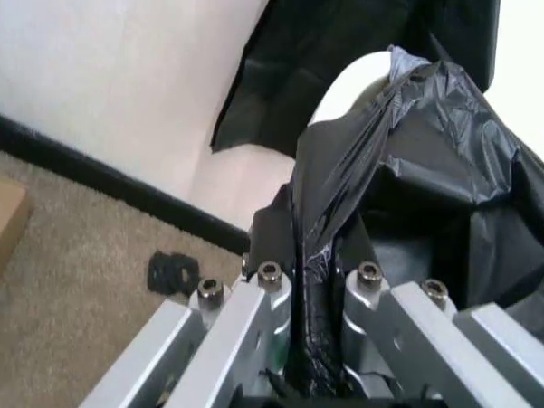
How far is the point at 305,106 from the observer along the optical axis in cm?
42.7

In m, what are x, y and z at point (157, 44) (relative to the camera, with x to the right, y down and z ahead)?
(-0.147, -0.154, 0.378)

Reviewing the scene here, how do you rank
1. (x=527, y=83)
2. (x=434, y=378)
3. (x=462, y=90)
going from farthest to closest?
(x=527, y=83) > (x=462, y=90) > (x=434, y=378)

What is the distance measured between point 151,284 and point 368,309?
18.56 inches

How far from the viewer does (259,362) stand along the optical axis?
0.264 feet

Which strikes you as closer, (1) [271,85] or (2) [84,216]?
(1) [271,85]

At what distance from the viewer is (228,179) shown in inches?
20.38

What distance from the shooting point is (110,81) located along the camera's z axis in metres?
0.40

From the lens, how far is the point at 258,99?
1.228ft

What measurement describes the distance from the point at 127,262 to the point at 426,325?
0.50m

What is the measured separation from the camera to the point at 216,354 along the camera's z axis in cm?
6.3

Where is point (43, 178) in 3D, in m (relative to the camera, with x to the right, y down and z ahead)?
(-0.363, -0.030, 0.466)

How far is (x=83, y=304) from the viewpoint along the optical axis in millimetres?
421

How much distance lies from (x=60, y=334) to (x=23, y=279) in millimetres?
75

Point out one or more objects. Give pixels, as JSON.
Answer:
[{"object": "bag", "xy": [423, 139]}, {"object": "bin", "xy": [351, 84]}]

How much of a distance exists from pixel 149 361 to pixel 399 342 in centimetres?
6.0

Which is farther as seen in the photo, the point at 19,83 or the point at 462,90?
the point at 19,83

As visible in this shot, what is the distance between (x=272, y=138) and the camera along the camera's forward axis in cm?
45.4
